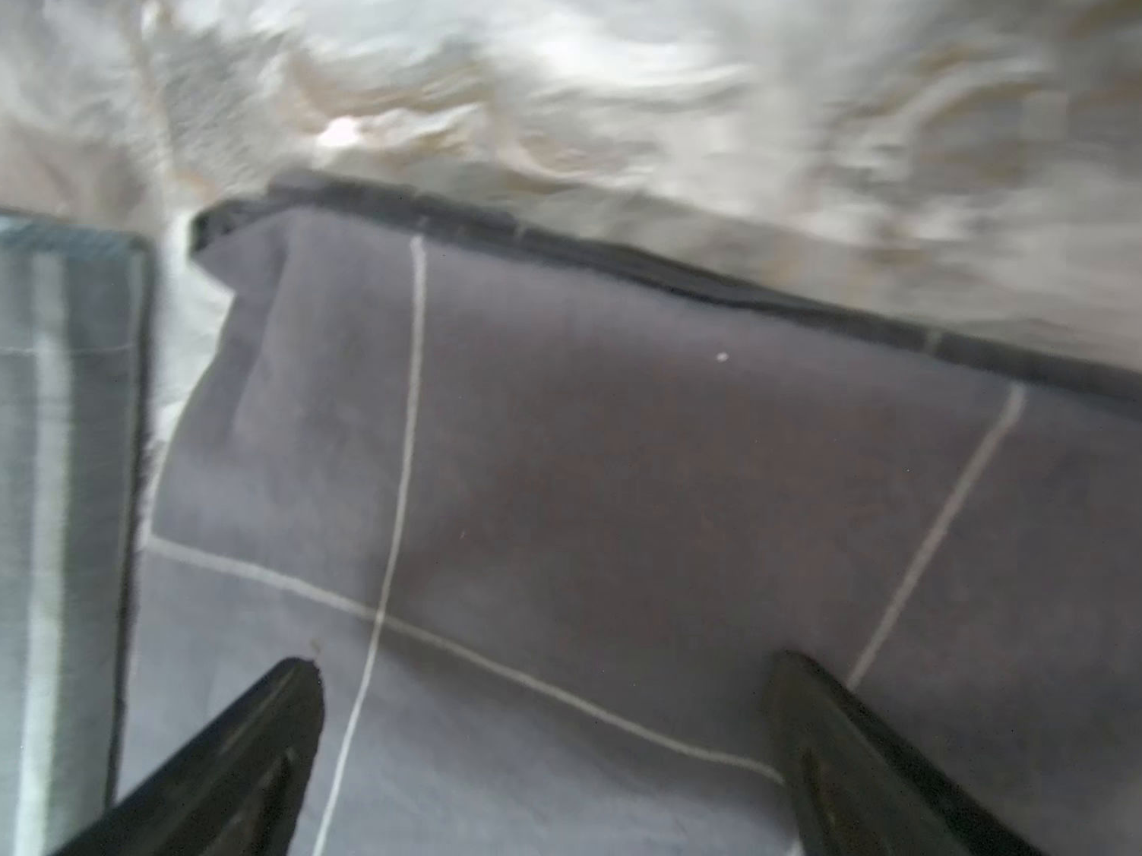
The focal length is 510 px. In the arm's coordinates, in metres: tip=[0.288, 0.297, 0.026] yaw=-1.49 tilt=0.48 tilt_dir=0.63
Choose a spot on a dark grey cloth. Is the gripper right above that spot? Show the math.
Dark grey cloth: at (612, 484)
Where the gripper would land: (578, 653)
Error right in the image ≈ 0.007 m
Error up in the image ≈ 0.034 m
Image right, in the arm's axes = (cos(yaw), sin(yaw)) = (cos(-1.49), sin(-1.49)) = (0.081, -0.997)
Image up, in the arm's axes = (-sin(yaw), cos(yaw)) = (0.997, 0.081)
Move = error right × image right + error up × image up = 0.007 × (0.081, -0.997) + 0.034 × (0.997, 0.081) = (0.034, -0.004) m
Goal = tip + move = (0.288, 0.297) + (0.034, -0.004) = (0.322, 0.293) m
Length of the move = √(0.034² + (-0.004)²) = 0.034 m
Lined up (within 0.02 m)? 0.034 ≥ 0.02, so no
